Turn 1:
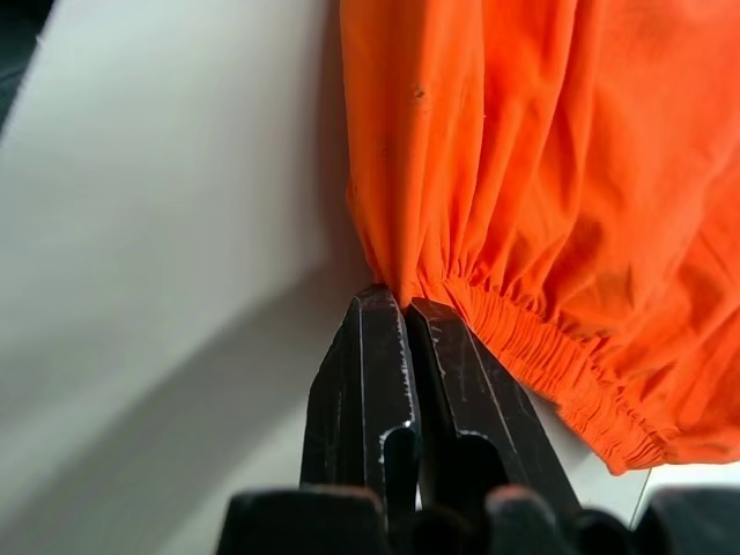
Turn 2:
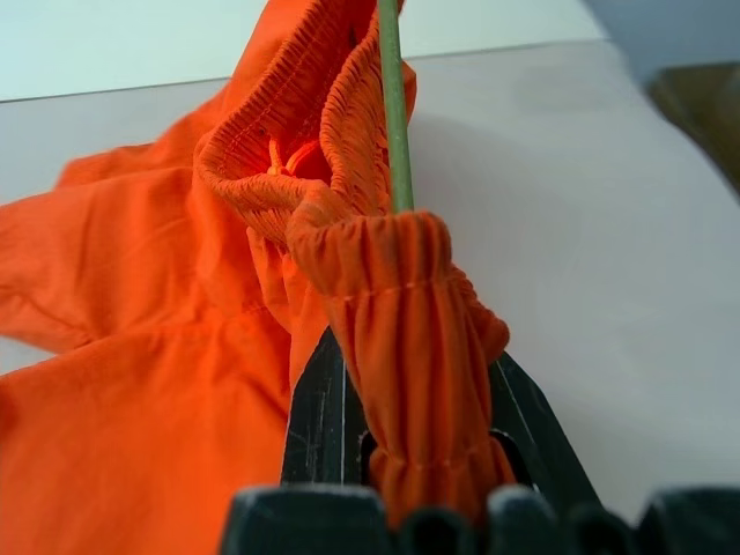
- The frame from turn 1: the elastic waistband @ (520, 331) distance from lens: 12.4 cm
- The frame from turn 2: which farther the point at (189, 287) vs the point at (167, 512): The point at (189, 287)
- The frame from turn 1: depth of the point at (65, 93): 7.8 cm
